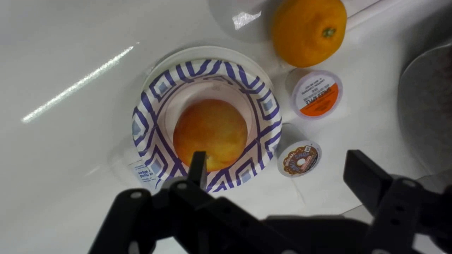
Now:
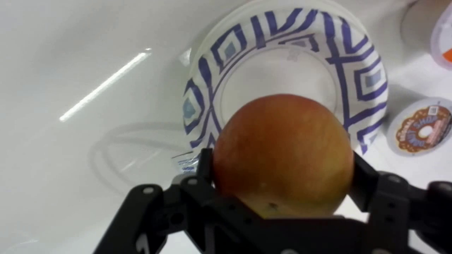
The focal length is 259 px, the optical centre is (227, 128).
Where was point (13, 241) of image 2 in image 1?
out of view
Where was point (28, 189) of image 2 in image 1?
out of view
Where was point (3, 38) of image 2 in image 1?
out of view
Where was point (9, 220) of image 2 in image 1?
out of view
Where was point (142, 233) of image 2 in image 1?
on the gripper
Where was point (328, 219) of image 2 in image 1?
on the gripper
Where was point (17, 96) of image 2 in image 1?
out of view
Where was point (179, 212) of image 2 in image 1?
on the gripper
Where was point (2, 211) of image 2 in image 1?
out of view
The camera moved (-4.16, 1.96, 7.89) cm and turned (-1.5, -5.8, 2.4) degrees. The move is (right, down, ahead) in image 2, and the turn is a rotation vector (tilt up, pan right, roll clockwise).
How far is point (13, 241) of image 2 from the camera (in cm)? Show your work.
In image 1: out of view, so can't triangulate
Depth ≈ 30.9 cm
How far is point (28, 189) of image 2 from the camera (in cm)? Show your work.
In image 1: out of view, so can't triangulate
Depth ≈ 26.9 cm
